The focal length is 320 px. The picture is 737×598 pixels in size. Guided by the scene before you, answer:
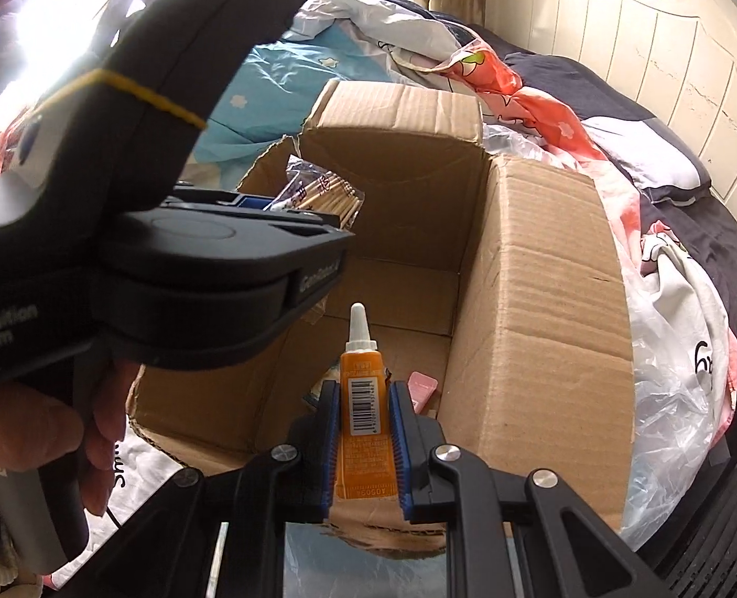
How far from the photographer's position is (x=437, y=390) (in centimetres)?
27.3

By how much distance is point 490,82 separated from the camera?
0.459 meters

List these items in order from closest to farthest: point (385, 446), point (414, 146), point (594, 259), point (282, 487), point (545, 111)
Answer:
point (282, 487), point (385, 446), point (594, 259), point (414, 146), point (545, 111)

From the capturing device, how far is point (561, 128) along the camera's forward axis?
0.428 metres

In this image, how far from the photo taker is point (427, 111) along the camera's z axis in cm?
23.2

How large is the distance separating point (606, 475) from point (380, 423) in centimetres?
10.4

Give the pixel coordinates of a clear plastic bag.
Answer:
(676, 397)

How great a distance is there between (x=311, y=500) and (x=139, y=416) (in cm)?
12.2

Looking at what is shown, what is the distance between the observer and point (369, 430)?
0.104m

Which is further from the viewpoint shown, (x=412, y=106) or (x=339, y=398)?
(x=412, y=106)

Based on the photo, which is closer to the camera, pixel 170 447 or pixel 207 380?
pixel 170 447

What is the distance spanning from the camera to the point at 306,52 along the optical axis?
1.398 ft

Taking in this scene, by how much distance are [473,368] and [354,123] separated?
20.1cm

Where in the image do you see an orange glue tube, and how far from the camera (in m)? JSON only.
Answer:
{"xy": [363, 397], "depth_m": 0.109}

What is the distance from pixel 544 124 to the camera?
44.0cm

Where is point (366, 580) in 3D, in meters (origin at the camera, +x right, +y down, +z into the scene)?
(0.000, 0.192, 0.158)

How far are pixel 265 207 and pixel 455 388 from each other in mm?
156

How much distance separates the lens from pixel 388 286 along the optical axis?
332 millimetres

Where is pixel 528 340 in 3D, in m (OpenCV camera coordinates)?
(0.071, 0.018, 0.129)
